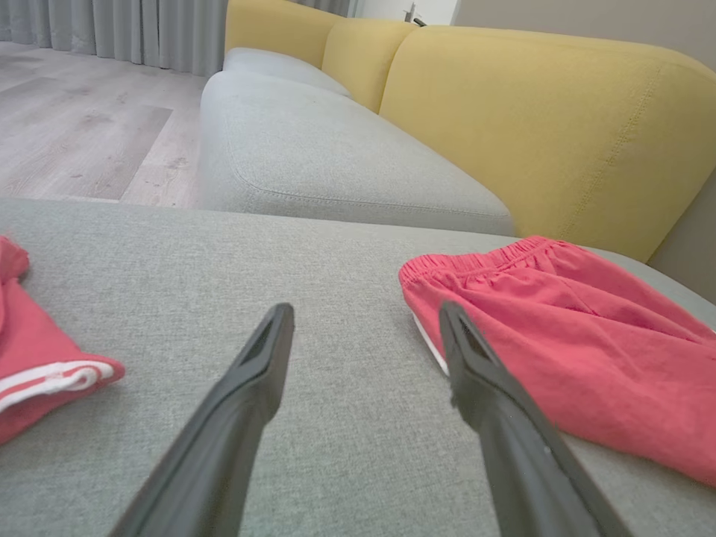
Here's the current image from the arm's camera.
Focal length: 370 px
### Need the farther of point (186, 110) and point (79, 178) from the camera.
point (186, 110)

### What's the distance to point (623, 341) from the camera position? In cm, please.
21.1 centimetres

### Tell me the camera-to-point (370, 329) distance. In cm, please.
22.4 centimetres

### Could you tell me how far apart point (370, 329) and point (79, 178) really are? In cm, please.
125.7 centimetres

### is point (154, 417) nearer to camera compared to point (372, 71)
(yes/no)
yes

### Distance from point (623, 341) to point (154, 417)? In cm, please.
25.3 centimetres

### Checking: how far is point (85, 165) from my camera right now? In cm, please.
118.4 centimetres

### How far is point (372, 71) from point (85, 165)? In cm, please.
115.9 centimetres

